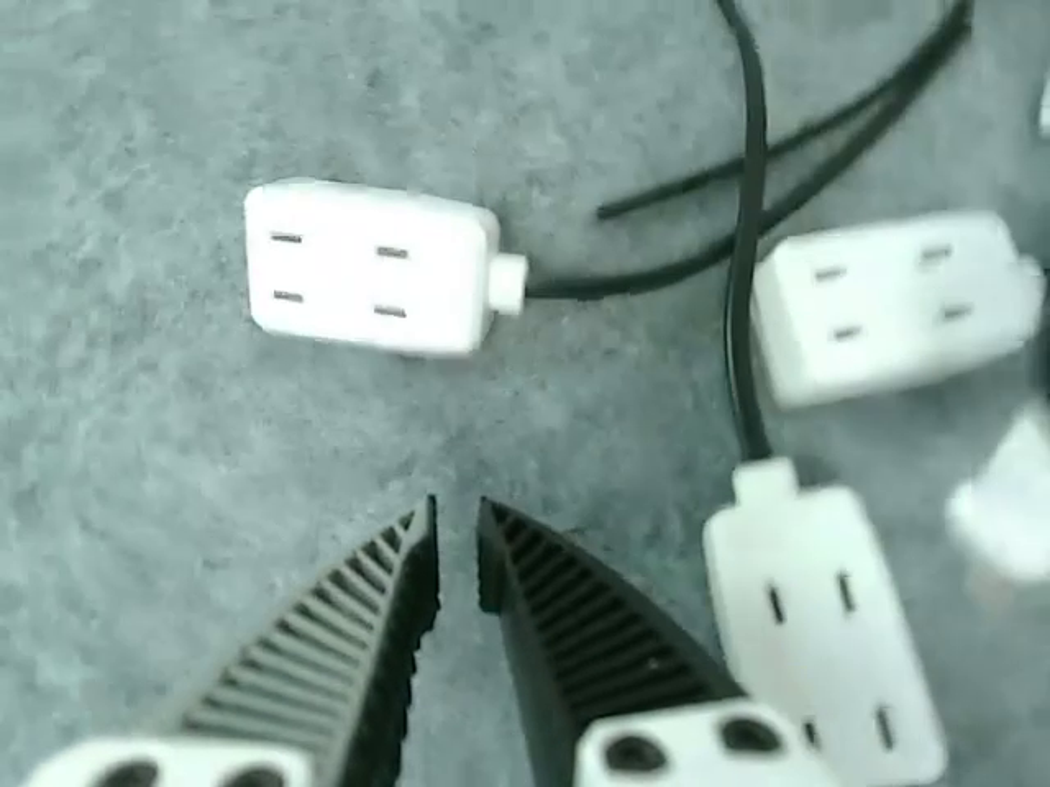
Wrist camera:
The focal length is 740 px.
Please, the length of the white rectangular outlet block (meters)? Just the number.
0.057
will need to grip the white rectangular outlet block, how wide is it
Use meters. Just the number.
0.032
